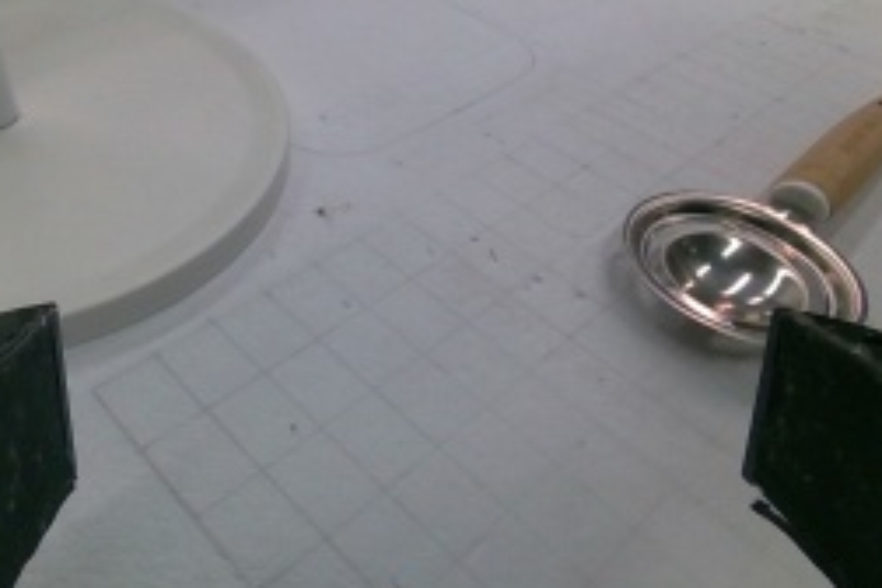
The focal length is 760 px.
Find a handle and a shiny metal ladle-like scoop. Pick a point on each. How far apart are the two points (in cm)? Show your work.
Handle: at (834, 169), depth ≈ 26.5 cm
Shiny metal ladle-like scoop: at (733, 257), depth ≈ 24.3 cm
Gap across the image ≈ 5.7 cm
Depth gap = 26.5 − 24.3 = 2.2 cm
Total distance = √(gap across the image² + depth gap²) = √(5.7² + 2.2²) = 6.1 cm
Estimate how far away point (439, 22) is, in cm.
36.5
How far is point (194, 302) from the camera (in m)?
0.225
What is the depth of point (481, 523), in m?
0.182
